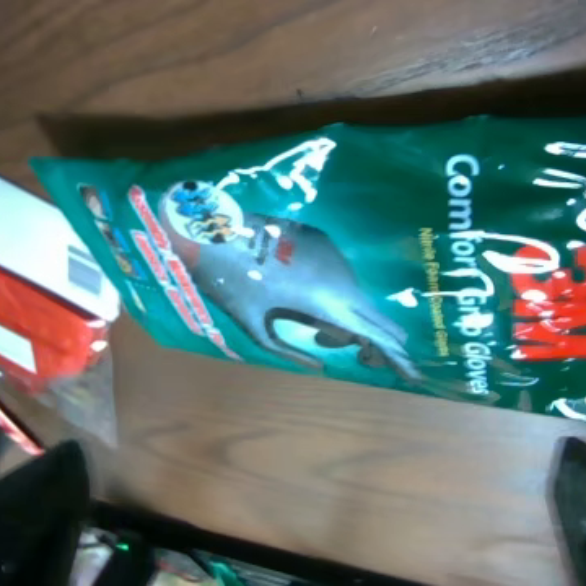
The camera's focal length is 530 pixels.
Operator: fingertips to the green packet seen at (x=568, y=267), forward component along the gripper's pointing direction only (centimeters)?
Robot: 8.4
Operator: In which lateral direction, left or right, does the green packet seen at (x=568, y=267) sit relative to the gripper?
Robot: right
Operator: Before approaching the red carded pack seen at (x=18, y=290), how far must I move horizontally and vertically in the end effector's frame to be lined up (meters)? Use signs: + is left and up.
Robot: +0.191, -0.069
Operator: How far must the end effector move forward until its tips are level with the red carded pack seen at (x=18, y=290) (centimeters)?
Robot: 23.5
